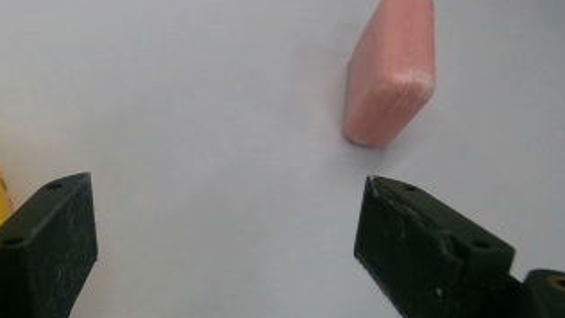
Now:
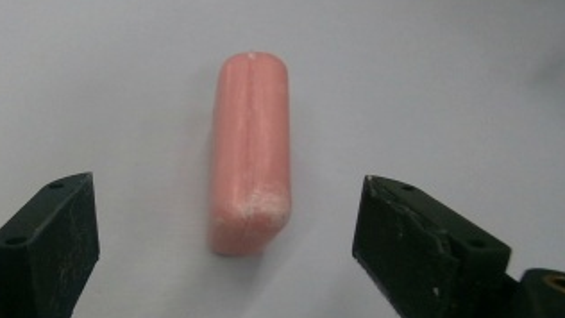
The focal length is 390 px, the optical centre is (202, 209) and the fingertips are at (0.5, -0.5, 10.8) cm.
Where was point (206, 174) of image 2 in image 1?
[342, 90]
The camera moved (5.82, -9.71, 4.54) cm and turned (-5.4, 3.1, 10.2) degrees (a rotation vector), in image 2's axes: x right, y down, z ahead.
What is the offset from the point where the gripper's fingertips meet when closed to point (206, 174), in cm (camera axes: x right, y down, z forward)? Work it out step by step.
In image 1: (342, 90)
Lens distortion: small
Without the rotation = (342, 90) rotated by (5.4, -3.1, -10.2) degrees = (297, 29)
Parallax in y = 29 - 174 = -145 px
Pixels from centre = 29 - 209 = -180 px
Depth = (focal length · move down - pixels from centre · move ahead) / parallax = (390 · (-9.71) - (-180) · 4.54) / (-145) = (-3786.9 - (-817.2)) / (-145) = -2969.7 / (-145) = 20.5 cm
Right of the camera = (x - centre x) · depth / focal length = (206 - 202) · 20.5 / 390 = 0.2 cm
Down from the camera = (y - centre y) · depth / focal length = (174 - 209) · 20.5 / 390 = -1.8 cm
Offset = (right, down, depth) - fingertips = (0.2, -1.8, 20.5) - (0.5, -0.5, 10.8) = (-0.3, -1.3, 9.7) cm
Would the fingertips close on that exact spot? no
